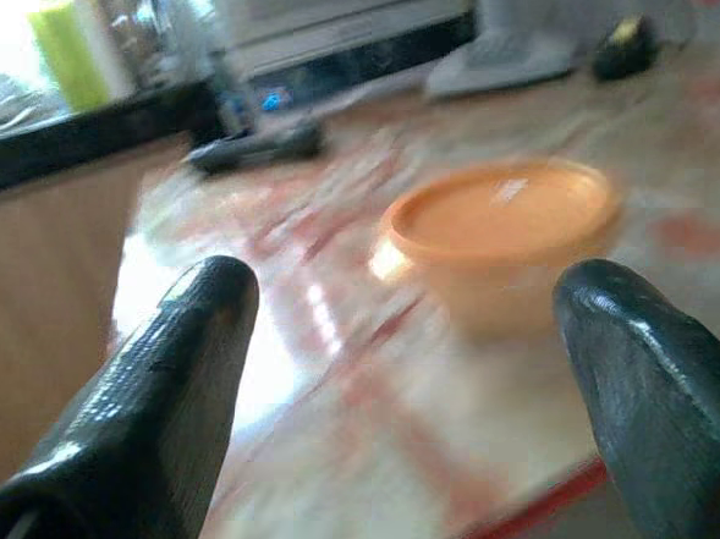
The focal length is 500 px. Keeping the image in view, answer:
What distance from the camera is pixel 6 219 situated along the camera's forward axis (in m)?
0.88

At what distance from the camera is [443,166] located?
47.4cm

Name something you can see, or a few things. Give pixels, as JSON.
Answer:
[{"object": "orange lidded tub", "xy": [500, 224]}]

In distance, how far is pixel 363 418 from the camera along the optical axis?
0.721 feet

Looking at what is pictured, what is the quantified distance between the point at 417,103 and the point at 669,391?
734mm

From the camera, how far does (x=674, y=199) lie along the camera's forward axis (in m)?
0.30

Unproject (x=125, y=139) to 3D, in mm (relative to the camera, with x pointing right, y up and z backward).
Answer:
(-411, 228, -883)

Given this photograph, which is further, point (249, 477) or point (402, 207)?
point (402, 207)

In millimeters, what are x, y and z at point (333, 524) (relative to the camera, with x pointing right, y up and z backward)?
(-10, -93, -181)

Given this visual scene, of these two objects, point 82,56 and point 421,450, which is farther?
point 82,56

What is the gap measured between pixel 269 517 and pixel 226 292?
0.14 meters

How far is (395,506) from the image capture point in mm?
180

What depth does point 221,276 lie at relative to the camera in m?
0.09

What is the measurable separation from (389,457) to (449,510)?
0.03 m

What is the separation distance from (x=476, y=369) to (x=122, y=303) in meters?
0.30

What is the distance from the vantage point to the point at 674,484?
6.5cm

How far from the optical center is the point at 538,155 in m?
0.43
